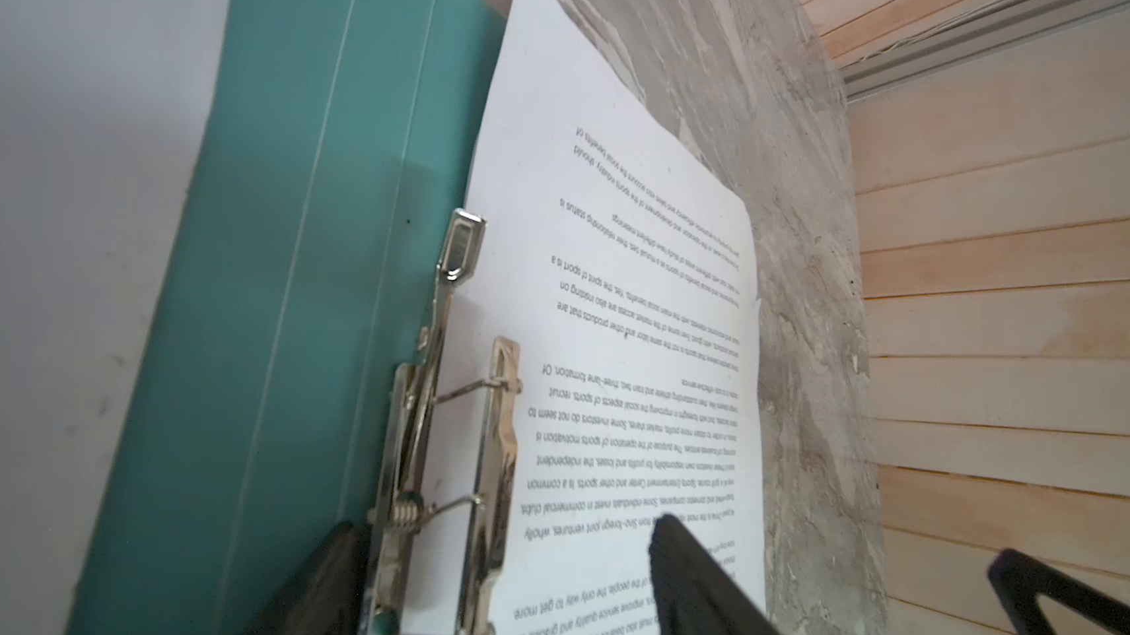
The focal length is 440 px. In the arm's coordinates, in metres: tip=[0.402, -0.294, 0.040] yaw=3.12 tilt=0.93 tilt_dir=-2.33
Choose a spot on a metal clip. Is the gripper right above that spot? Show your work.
Metal clip: at (401, 515)
Where the gripper would land: (488, 539)
Offset right in the image ≈ -0.016 m
Offset up in the image ≈ 0.007 m
Image right, in the arm's axes = (cos(yaw), sin(yaw)) = (cos(3.12), sin(3.12)) = (-1.000, 0.022)
Image up, in the arm's axes = (-sin(yaw), cos(yaw)) = (-0.022, -1.000)
Move = offset right × image right + offset up × image up = -0.016 × (-1.000, 0.022) + 0.007 × (-0.022, -1.000) = (0.016, -0.007) m
New position = tip + move = (0.402, -0.294) + (0.016, -0.007) = (0.418, -0.301) m
Length of the move = √(0.016² + (-0.007)²) = 0.017 m
Lined up (within 0.02 m)? 0.017 < 0.02, so yes
